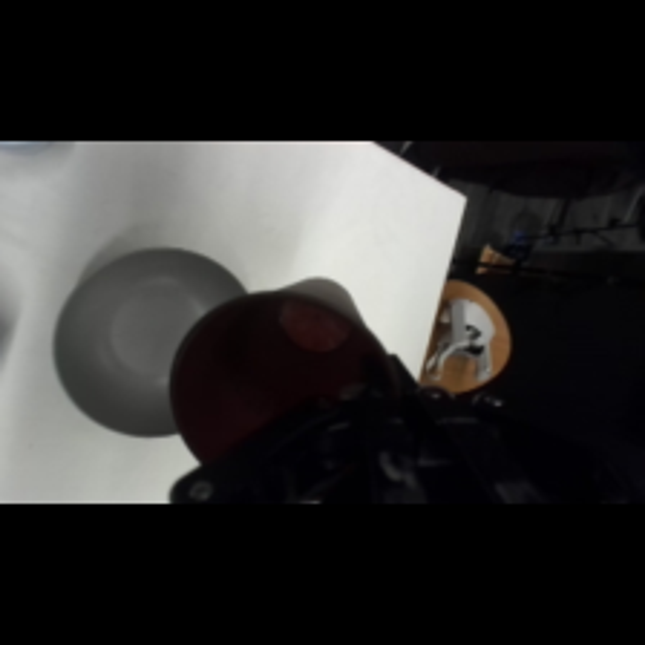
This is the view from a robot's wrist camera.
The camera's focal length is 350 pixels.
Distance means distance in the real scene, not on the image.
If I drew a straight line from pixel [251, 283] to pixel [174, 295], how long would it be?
Around 8.9 cm, point to point.
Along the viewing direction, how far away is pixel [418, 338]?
It's about 58.6 cm away.
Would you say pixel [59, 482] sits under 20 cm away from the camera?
nope
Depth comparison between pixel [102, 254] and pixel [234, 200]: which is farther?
Pixel [234, 200] lies farther out.
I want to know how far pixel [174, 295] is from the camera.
Close to 36.4 cm.
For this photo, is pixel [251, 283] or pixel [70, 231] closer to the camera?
Pixel [70, 231] is nearer the lens.
